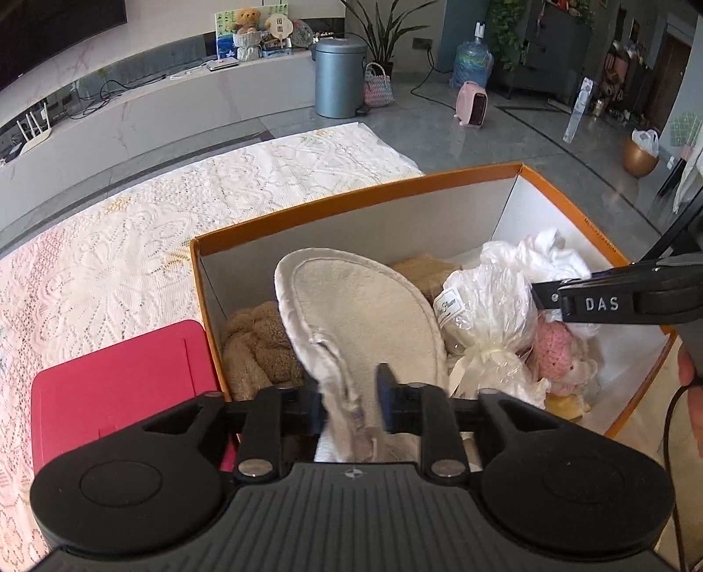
Q: What's the camera's distance to the point at 484,180?
A: 0.26m
Q: Tell me which of the point at 273,86 and the point at 590,121 sits nearer to the lens.
A: the point at 273,86
Q: Checking: how far is the point at 378,54 from my camera right now?
A: 1.47m
Q: How much distance separates the camera from the point at 186,127?
A: 1.28m
Q: How far apart, point to point, are the point at 378,54 and the point at 484,180?
A: 1.74m
